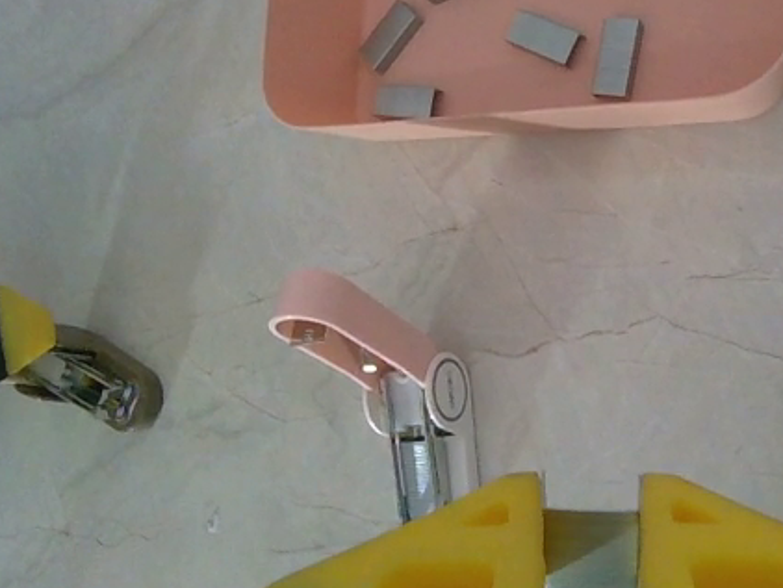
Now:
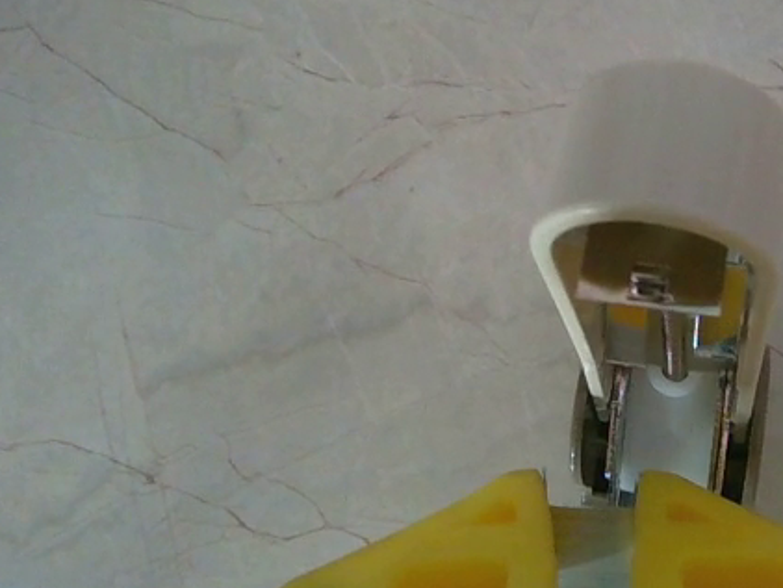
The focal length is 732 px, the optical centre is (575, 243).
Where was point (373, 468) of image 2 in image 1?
[143, 503]
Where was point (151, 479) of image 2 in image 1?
[67, 534]
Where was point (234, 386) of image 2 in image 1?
[92, 482]
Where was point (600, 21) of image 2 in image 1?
[192, 290]
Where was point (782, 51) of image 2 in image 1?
[250, 287]
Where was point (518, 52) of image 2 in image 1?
[168, 310]
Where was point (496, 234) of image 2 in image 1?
[171, 389]
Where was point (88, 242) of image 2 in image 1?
[34, 433]
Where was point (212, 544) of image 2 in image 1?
[92, 556]
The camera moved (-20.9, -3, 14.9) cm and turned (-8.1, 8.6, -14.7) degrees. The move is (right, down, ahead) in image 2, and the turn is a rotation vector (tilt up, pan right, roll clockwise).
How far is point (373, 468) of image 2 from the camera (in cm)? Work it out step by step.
Match in image 1: (143, 503)
Lens distortion: small
Without the rotation = (143, 503) rotated by (8.1, -8.6, 14.7) degrees = (-49, 274)
Shift in x = -49 − 373 = -422 px
Pixels from centre = -49 − 575 = -624 px
Depth = (focal length × move right − pixels from centre × move ahead) ÷ shift = (732 × (-20.9) − (-624) × 14.9) ÷ (-422) = (-15298.8 − (-9297.6)) ÷ (-422) = -6001.2 ÷ (-422) = 14.2 cm
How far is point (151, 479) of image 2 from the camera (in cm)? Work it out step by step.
Match in image 1: (67, 534)
Lens distortion: small
Without the rotation = (67, 534) rotated by (8.1, -8.6, 14.7) degrees = (-145, 287)
Shift in x = -145 − 151 = -296 px
Pixels from centre = -145 − 575 = -720 px
Depth = (focal length × move right − pixels from centre × move ahead) ÷ shift = (732 × (-20.9) − (-720) × 14.9) ÷ (-296) = (-15298.8 − (-10728)) ÷ (-296) = -4570.8 ÷ (-296) = 15.4 cm
